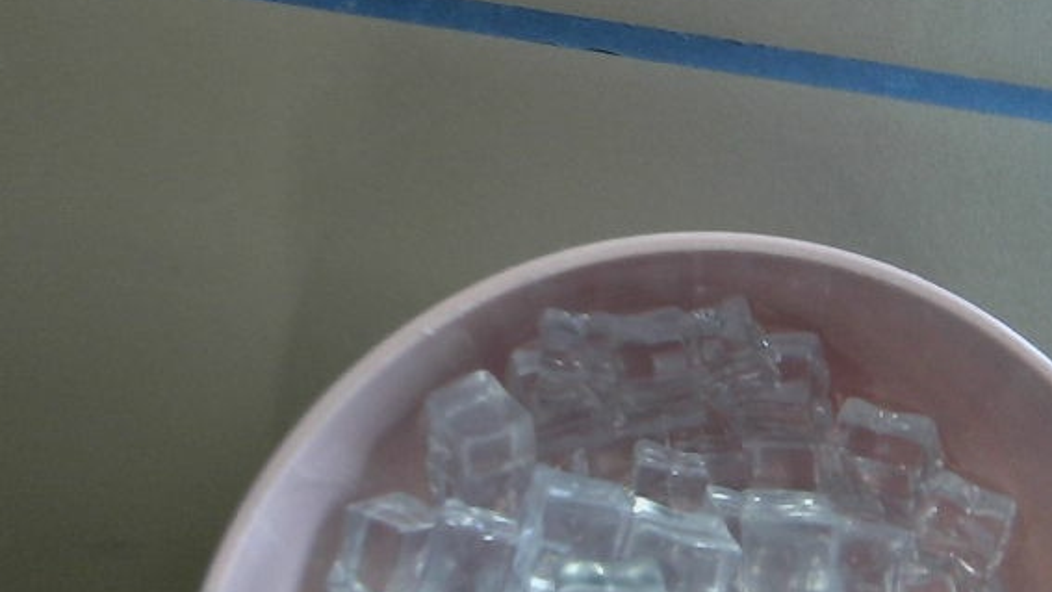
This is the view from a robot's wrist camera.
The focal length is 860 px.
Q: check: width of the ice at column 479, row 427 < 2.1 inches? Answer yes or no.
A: Yes
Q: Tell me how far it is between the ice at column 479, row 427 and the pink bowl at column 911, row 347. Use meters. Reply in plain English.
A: The 3D distance between the ice at column 479, row 427 and the pink bowl at column 911, row 347 comes to 0.103 meters.
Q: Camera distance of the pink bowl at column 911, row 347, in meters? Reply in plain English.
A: The distance between the lens and the pink bowl at column 911, row 347 is 0.190 meters.
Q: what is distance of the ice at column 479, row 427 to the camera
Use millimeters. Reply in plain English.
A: The ice at column 479, row 427 sits 214 millimeters from the camera.
